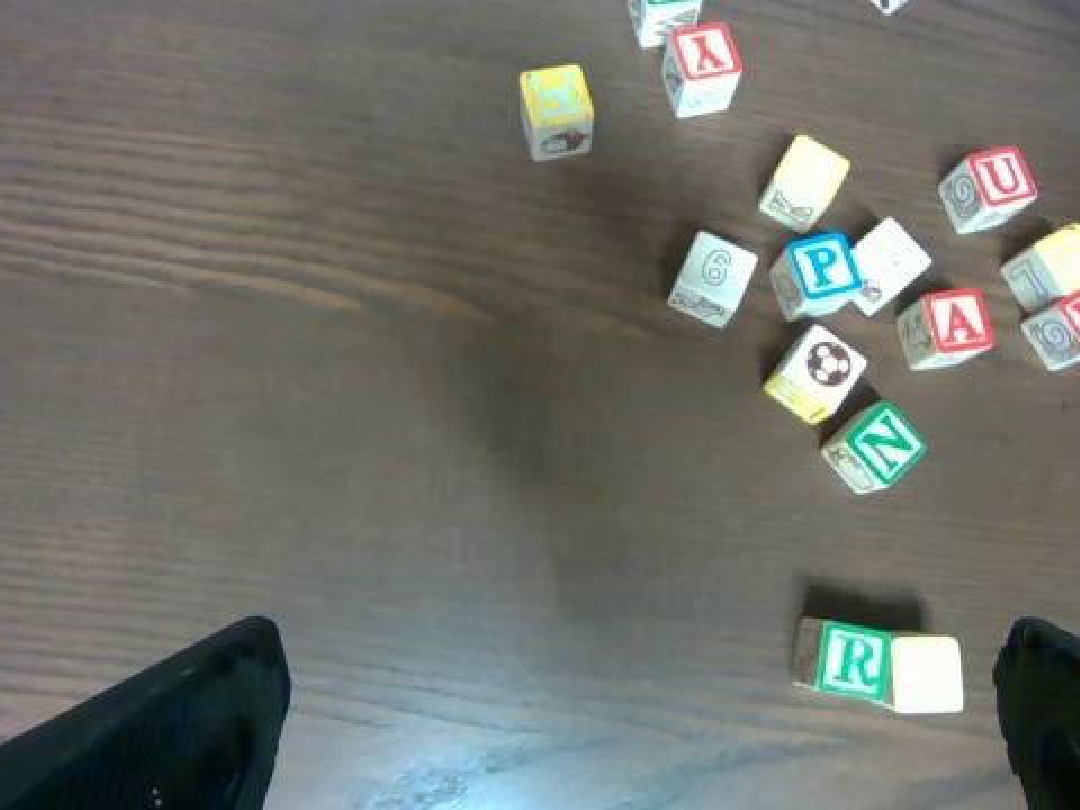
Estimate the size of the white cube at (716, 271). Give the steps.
True size ≈ 3.7 cm
Endpoints: (695, 318), (729, 244)
Apparent size = √((729 - 695)² + (318 - 244)²) = 81 px
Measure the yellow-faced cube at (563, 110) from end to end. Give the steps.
True size ≈ 3.4 cm
Endpoints: (522, 118), (593, 106)
Apparent size = √((593 - 522)² + (118 - 106)²) = 72 px
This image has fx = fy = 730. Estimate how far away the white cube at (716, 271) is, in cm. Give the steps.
Distance from the camera = focal length × true size / apparent size = 730 × 3.7 / 81 = 33.3 cm
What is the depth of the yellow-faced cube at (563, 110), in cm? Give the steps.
Distance from the camera = focal length × true size / apparent size = 730 × 3.4 / 72 = 34.5 cm
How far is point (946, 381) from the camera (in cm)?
36.6
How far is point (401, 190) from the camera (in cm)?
35.4
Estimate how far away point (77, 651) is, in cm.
29.2
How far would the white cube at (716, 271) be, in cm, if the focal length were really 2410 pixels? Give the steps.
Distance from the camera = focal length × true size / apparent size = 2410 × 3.7 / 81 = 110.1 cm
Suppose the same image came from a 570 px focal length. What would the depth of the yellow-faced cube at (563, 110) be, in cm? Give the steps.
Distance from the camera = focal length × true size / apparent size = 570 × 3.4 / 72 = 26.9 cm
